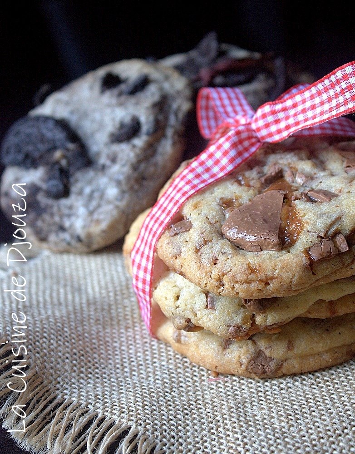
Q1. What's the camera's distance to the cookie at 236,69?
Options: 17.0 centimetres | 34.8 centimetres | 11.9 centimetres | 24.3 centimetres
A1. 34.8 centimetres

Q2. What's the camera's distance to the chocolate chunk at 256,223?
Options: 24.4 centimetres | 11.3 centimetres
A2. 24.4 centimetres

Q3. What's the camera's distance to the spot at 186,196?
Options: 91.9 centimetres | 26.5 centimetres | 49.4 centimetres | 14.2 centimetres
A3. 26.5 centimetres

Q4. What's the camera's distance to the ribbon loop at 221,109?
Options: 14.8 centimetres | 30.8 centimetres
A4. 30.8 centimetres

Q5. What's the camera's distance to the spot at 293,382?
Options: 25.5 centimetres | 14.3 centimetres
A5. 25.5 centimetres

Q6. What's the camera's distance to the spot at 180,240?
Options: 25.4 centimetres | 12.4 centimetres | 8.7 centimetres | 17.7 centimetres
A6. 25.4 centimetres

